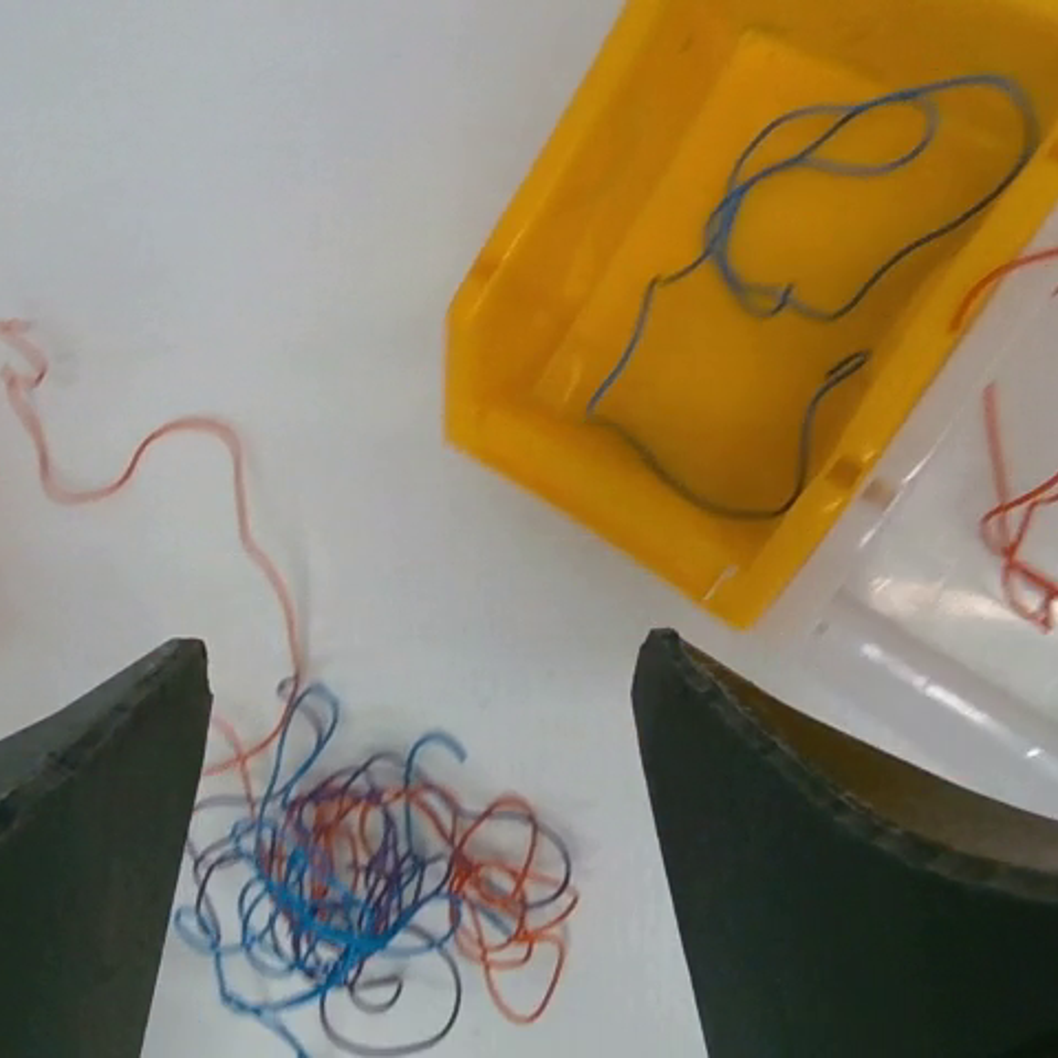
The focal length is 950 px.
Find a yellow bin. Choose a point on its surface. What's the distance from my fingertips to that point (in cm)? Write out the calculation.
Where the fingertips would meet: at (421, 652), depth ≈ 14.9 cm
Yellow bin: at (710, 65), depth ≈ 30.9 cm
Forward = object depth - fingertip depth = 30.9 - 14.9 = 16.0 cm
Right of the fingertips ≈ 9.3 cm
Down from the fingertips ≈ -17.2 cm
Distance = √(forward² + right² + down²) = √(16.0² + 9.3² + (-17.2)²) = 25.3 cm
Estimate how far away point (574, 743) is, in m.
0.346
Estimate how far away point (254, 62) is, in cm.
39.1
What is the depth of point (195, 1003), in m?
0.412
